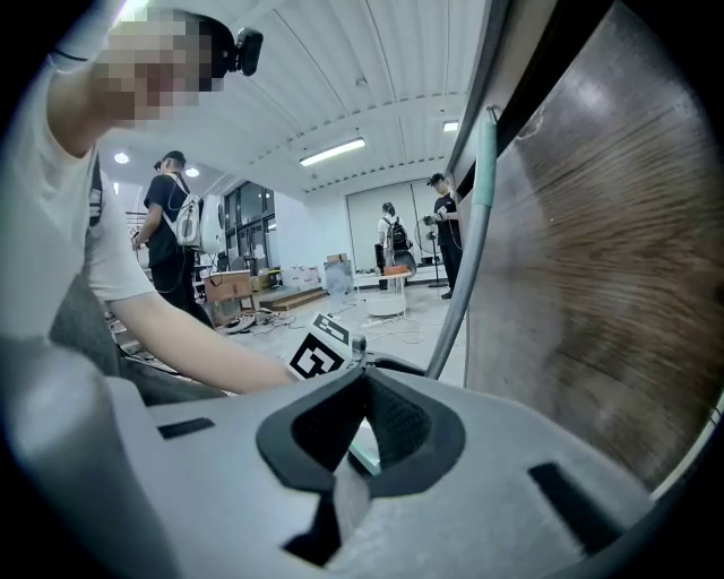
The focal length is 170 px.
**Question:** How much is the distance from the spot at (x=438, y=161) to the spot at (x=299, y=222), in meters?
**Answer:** 4.116 meters

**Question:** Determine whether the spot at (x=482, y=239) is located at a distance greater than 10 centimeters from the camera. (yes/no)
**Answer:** yes

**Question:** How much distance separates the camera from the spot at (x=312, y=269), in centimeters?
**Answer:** 448.2 centimeters

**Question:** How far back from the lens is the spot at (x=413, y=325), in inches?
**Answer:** 57.9 inches

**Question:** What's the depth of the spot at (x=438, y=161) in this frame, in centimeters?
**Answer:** 338.7 centimeters

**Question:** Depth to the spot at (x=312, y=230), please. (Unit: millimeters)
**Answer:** 4729 millimeters

